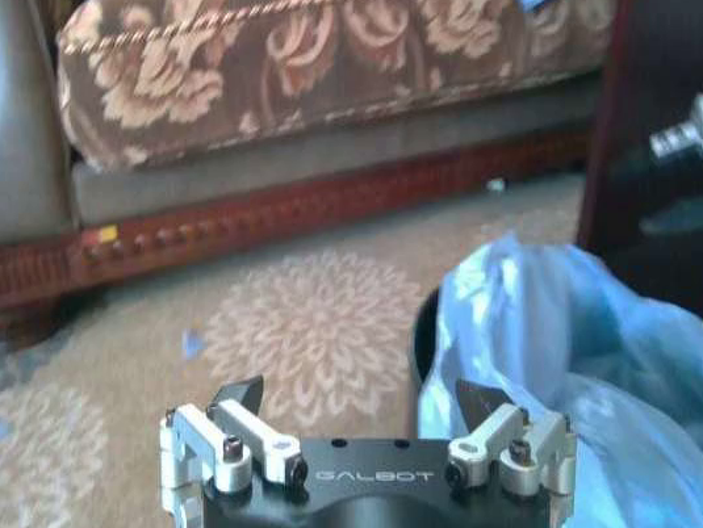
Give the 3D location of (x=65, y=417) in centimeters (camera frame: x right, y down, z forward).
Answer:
(-45.1, 18.0, 66.1)

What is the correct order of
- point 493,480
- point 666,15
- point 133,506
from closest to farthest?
point 493,480 → point 133,506 → point 666,15

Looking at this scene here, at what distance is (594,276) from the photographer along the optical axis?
1.245 ft

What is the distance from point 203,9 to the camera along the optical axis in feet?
2.290

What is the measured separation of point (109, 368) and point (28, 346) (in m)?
0.193

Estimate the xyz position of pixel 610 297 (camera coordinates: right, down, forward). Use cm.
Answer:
(22.0, 2.1, 37.0)

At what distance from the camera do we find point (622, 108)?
72.1cm

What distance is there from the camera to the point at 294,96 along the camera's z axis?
0.777m

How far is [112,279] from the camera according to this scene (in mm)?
799

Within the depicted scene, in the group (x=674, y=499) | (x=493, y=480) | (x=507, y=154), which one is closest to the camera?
(x=493, y=480)

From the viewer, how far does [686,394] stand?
318mm

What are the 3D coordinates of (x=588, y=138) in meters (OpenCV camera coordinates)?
(0.701, -0.280, 1.275)

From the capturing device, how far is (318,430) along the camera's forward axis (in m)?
0.636

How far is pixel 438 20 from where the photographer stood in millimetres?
868

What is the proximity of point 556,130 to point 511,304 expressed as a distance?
1056 mm

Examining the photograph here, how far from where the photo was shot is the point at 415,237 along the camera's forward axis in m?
1.096

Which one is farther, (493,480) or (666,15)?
(666,15)

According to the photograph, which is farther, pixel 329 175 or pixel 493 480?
pixel 329 175

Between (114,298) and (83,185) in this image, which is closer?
(83,185)

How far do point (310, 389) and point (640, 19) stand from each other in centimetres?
68.8

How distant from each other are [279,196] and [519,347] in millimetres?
682

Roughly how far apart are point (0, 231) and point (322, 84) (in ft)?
1.928

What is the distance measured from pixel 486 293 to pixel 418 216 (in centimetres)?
87.0
